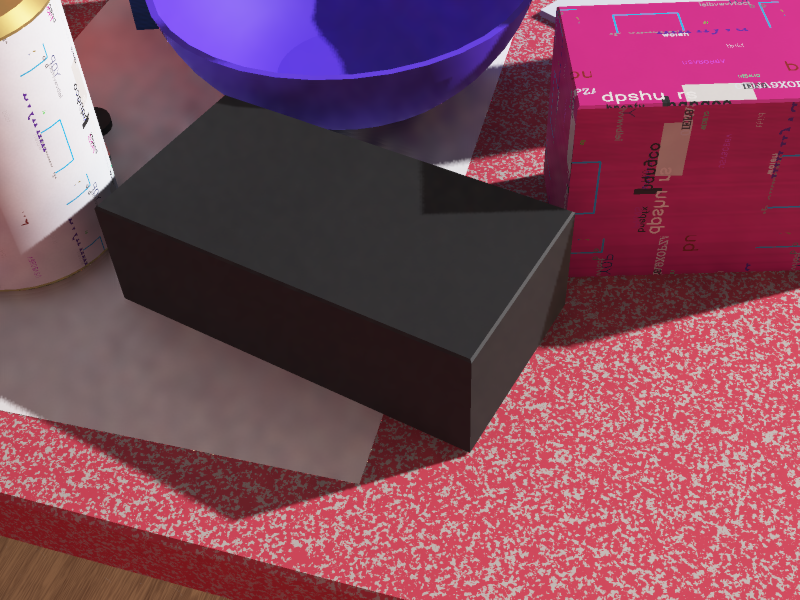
- Give me the range from the camera to the box at (344,263). I need it in mm. Tell me briefly.
- 333 mm, roughly.
- Estimate the camera's range to the surface at (443,265). I need it in mm. Tell me briefly.
- Approximately 330 mm.
- Would the surface at (694,184) be more than 220 mm from the camera in this shot? Return a boolean.
- True
- camera to the surface at (608,123) distance pls
I need it in mm. Tell me briefly.
- Looks like 337 mm.
